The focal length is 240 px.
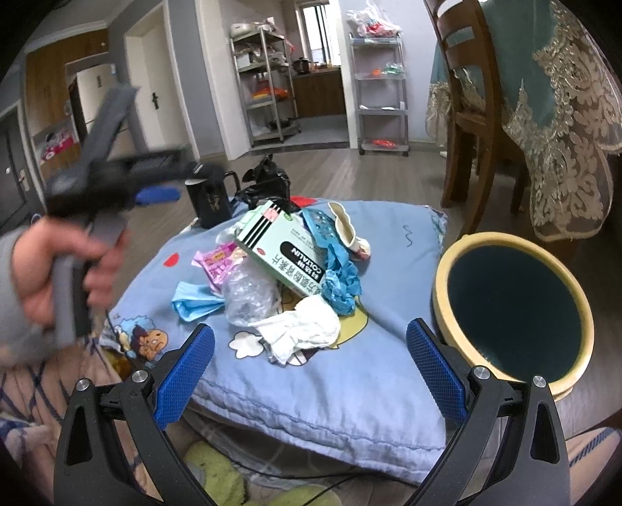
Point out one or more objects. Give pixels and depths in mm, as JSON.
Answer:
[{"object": "yellow-rimmed bin", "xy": [443, 288], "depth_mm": 241}, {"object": "green-and-white medicine box", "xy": [286, 249], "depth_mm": 280}, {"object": "dark mug", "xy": [210, 202], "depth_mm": 456}, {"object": "black bag", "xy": [266, 183], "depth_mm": 310}, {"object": "pink wrapper", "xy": [218, 265], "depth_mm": 311}]

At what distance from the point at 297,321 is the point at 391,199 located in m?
0.877

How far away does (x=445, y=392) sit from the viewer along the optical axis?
0.216 feet

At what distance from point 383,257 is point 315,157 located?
148.8 centimetres

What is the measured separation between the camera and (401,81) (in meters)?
1.178

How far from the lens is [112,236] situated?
145 millimetres

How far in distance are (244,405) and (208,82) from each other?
7.729ft

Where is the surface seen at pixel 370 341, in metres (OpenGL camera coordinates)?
(0.064, -0.091, -0.243)

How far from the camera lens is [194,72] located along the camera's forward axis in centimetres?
151.3

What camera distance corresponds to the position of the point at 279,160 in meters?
1.708

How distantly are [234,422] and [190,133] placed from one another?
99.86 inches

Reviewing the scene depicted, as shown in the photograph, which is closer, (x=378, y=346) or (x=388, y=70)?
(x=378, y=346)

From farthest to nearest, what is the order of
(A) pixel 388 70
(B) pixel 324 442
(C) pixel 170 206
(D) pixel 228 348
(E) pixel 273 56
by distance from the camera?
(E) pixel 273 56
(C) pixel 170 206
(A) pixel 388 70
(D) pixel 228 348
(B) pixel 324 442

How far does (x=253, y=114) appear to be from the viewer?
224.1cm

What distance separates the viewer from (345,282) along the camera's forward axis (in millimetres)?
276

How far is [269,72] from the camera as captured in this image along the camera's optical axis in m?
1.750

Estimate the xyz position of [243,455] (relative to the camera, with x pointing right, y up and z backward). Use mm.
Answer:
(-122, -357, -306)

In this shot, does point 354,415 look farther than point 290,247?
No
